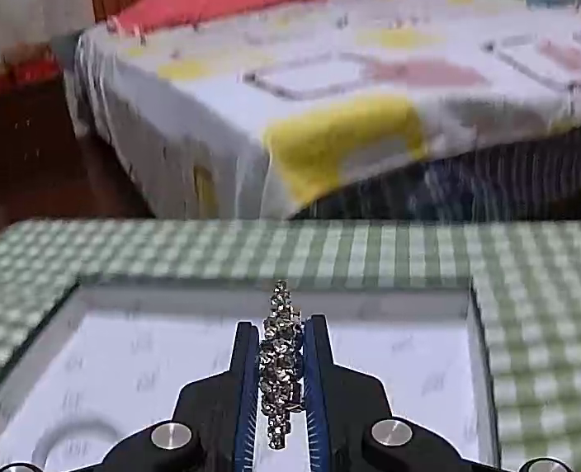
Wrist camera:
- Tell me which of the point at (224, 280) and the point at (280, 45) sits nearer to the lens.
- The point at (224, 280)
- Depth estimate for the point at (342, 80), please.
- 0.748 meters
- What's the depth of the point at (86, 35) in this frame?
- 2.056 meters
